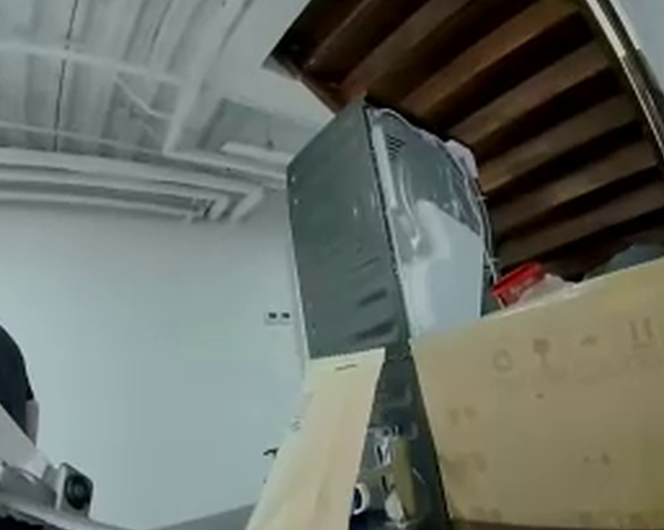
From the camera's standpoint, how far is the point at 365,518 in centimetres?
58.5

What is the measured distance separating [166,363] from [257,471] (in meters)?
0.924

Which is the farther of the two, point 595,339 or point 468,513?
point 468,513

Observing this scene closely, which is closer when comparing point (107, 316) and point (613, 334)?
point (613, 334)

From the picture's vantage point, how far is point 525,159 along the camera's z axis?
1.856m

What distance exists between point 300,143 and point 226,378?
1.632 metres

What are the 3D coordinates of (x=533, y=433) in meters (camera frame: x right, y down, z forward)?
(0.252, 0.209, 0.418)

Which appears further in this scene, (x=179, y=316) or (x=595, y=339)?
(x=179, y=316)

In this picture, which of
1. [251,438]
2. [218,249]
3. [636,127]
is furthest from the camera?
[218,249]

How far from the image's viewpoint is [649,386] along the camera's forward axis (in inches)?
12.35

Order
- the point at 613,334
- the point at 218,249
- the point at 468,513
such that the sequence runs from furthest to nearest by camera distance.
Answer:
the point at 218,249 > the point at 468,513 > the point at 613,334

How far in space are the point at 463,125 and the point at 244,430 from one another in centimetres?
228.3

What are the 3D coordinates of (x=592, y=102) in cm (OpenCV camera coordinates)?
(116.7, -83.0, 157.3)

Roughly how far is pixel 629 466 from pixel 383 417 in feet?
2.438

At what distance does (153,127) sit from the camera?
2.476 m

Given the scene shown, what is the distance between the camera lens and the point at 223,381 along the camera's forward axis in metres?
2.568

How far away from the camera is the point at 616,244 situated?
6.398 ft

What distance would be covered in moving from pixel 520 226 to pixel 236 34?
1.748 m

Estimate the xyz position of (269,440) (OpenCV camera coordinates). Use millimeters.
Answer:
(-469, 1191, 2570)

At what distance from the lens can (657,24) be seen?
0.689m

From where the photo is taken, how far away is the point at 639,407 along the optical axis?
31.9 cm

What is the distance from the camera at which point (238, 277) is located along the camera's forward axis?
114.90 inches

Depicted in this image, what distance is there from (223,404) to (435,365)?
7.447 ft
